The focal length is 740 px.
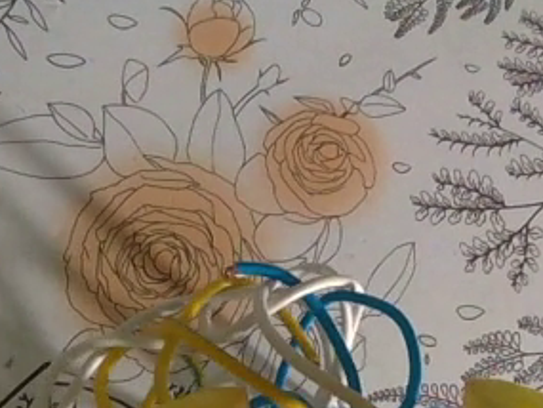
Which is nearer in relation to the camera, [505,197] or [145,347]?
[145,347]

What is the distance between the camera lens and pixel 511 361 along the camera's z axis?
167mm

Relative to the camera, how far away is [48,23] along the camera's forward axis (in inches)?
6.36

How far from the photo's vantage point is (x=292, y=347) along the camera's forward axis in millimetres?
138

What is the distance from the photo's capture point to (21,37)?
159 mm

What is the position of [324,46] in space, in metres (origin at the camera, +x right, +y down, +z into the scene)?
(0.013, -0.038, 0.179)

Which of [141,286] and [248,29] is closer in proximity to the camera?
[141,286]

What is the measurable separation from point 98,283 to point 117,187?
20 mm

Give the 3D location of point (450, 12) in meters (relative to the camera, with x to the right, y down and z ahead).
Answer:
(0.048, -0.051, 0.193)

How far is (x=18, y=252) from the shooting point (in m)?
0.146

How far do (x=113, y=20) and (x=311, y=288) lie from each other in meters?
0.074

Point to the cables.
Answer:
[307,359]

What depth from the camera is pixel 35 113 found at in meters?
0.155

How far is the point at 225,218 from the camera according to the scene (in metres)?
0.159

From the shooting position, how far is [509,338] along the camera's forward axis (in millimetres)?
169

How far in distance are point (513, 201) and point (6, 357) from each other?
0.118 m

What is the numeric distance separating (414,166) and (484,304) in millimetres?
36
